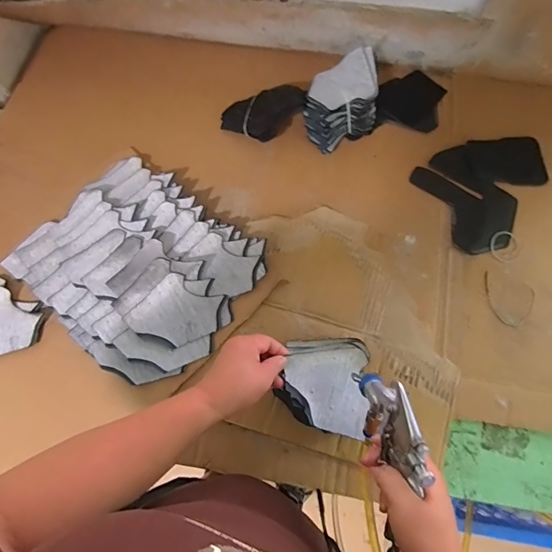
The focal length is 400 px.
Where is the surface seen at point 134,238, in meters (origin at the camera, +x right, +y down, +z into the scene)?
(-0.220, -0.058, 0.615)

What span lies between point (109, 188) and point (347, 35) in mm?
475

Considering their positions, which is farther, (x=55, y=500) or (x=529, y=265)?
(x=529, y=265)

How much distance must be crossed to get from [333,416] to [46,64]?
80.8 cm

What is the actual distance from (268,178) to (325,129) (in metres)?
0.131

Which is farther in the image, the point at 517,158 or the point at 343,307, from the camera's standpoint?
the point at 517,158

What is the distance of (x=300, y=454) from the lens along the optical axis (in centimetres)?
56.4

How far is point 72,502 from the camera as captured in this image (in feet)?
1.087

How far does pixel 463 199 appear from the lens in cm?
65.9

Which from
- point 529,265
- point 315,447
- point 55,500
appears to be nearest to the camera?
point 55,500

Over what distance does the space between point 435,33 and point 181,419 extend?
0.680 m

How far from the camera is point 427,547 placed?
0.329 metres

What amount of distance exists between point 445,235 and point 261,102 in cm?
38.8

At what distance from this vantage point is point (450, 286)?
2.036 ft

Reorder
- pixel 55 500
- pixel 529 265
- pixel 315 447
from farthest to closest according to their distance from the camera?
pixel 529 265 > pixel 315 447 > pixel 55 500

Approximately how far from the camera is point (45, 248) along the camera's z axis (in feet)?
2.064

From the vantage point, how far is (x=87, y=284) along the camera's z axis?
59.5 cm

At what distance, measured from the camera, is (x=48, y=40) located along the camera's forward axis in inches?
30.10

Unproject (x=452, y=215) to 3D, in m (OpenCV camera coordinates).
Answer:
(0.290, -0.100, 0.652)

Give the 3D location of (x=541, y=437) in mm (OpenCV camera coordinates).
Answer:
(381, 232, 569)

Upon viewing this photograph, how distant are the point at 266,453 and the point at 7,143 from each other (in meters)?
0.695

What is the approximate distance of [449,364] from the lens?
1.939ft

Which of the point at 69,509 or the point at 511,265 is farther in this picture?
the point at 511,265
